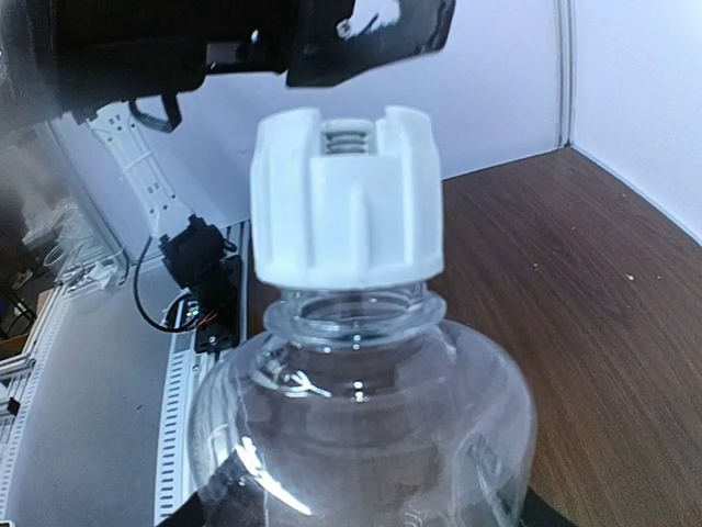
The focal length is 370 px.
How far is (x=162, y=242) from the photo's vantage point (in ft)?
1.437

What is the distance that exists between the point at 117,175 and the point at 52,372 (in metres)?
0.395

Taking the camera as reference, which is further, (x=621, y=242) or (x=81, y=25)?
(x=621, y=242)

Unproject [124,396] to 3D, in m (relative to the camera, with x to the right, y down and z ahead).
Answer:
(-0.336, 0.196, 0.443)

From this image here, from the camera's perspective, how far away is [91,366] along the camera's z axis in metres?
0.502

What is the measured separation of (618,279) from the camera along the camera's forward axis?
418 mm

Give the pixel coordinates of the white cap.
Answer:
[346, 203]

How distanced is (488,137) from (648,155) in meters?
0.329

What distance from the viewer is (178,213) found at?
444 mm

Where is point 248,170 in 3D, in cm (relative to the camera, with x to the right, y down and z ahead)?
(-19.8, -16.6, 65.0)

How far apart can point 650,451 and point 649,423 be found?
0.032 m

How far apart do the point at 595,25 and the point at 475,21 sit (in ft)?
0.795

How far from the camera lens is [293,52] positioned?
0.379 ft

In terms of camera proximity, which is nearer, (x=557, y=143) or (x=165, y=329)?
(x=165, y=329)

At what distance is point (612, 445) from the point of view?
0.274 m

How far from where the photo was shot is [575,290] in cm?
42.6

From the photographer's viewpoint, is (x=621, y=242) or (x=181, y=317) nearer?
(x=621, y=242)

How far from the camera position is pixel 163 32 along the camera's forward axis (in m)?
0.095
